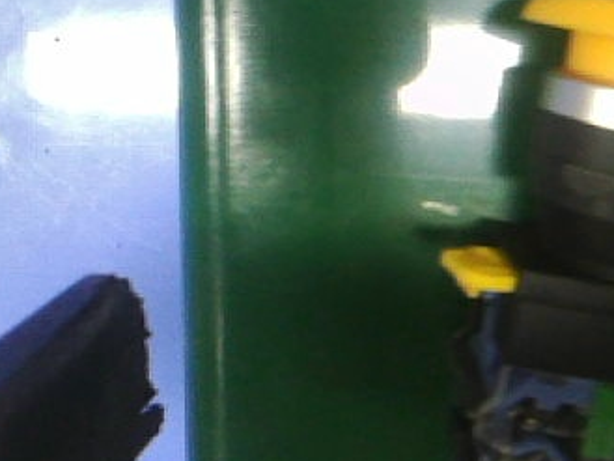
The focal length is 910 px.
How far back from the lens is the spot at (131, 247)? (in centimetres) 22.0cm
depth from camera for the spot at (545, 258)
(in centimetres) 13.4cm
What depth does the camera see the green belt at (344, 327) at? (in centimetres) 15.5cm
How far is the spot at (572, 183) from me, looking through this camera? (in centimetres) 12.9cm
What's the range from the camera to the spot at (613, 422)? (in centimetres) 12.9cm
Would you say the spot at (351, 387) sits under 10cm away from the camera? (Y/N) N
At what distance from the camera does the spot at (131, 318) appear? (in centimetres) 11.1cm
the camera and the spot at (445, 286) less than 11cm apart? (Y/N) N
